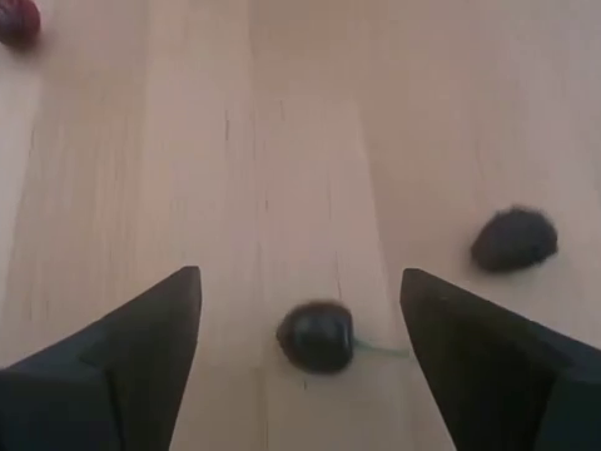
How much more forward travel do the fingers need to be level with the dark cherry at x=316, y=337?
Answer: The dark cherry at x=316, y=337 lies ahead of the gripper tips, along the gripper axis, by 19mm.
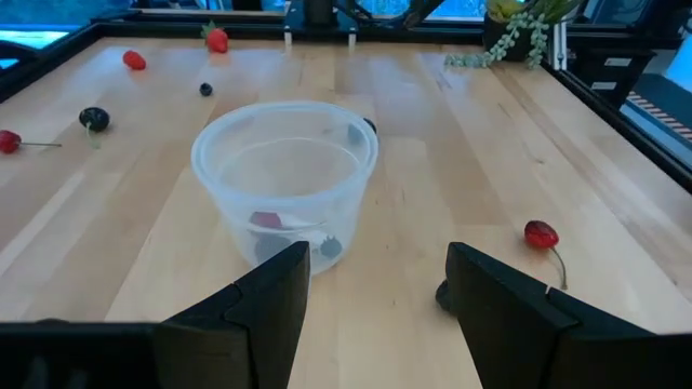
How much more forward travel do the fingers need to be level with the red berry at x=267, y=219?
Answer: The red berry at x=267, y=219 lies ahead of the gripper tips, along the gripper axis, by 65mm.
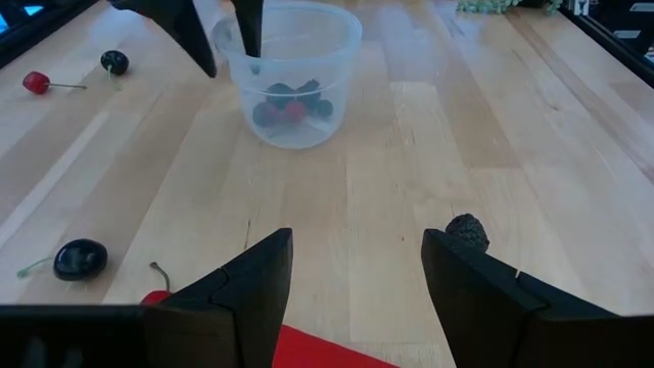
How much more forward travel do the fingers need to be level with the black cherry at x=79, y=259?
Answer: The black cherry at x=79, y=259 lies ahead of the gripper tips, along the gripper axis, by 60mm.
